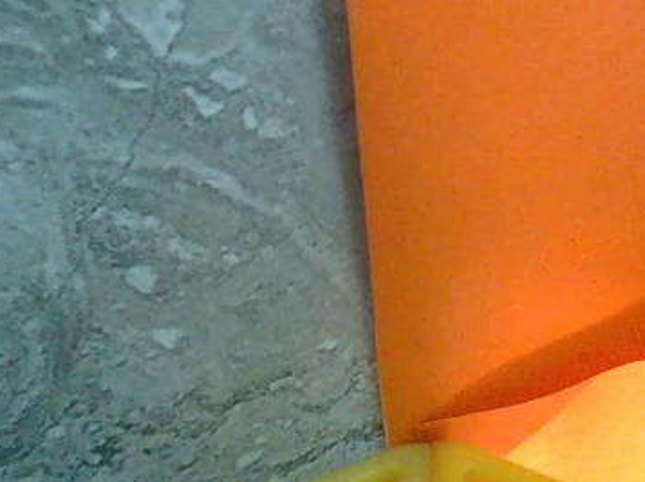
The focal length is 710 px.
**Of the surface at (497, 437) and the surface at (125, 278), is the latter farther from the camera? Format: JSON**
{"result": false}

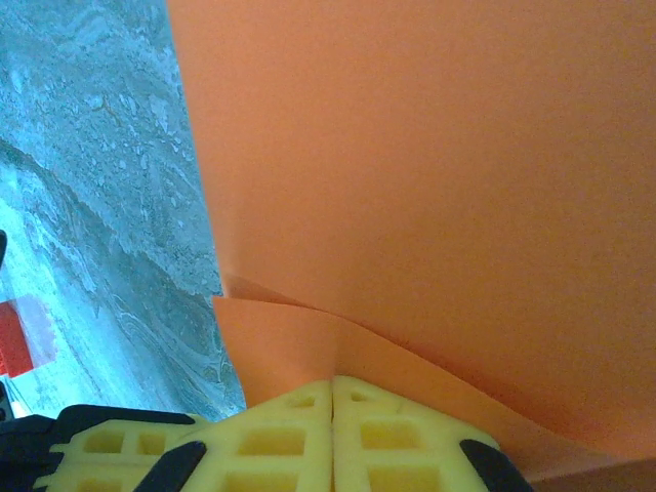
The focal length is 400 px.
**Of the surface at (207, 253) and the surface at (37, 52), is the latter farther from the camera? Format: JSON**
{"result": true}

